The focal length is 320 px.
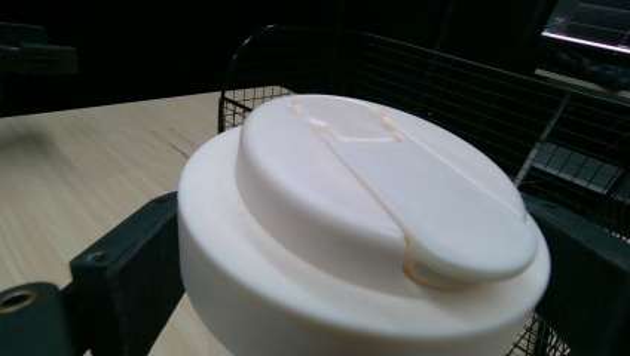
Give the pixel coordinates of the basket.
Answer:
(461,82)

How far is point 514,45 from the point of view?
138.9 centimetres

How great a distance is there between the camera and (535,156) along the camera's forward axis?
66.99 inches

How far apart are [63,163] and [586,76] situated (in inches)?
61.89

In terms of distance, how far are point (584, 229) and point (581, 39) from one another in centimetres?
192.4

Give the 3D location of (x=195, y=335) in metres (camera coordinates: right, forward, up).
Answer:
(-0.078, 0.211, -0.104)

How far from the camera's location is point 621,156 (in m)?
1.59

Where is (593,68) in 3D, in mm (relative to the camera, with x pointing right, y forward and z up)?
(1022, 1175, 400)

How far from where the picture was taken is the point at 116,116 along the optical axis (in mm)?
458

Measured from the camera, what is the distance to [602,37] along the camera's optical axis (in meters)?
1.42

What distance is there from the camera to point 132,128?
43.8 centimetres

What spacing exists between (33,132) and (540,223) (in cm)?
50.1

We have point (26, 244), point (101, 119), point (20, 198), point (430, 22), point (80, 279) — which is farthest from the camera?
point (430, 22)

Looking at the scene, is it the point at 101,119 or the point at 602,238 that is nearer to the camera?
the point at 602,238

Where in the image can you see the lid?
[357, 200]

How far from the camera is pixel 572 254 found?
7.0cm

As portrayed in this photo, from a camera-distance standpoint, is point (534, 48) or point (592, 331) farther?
point (534, 48)

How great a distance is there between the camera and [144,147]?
399 millimetres

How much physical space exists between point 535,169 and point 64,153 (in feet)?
6.75
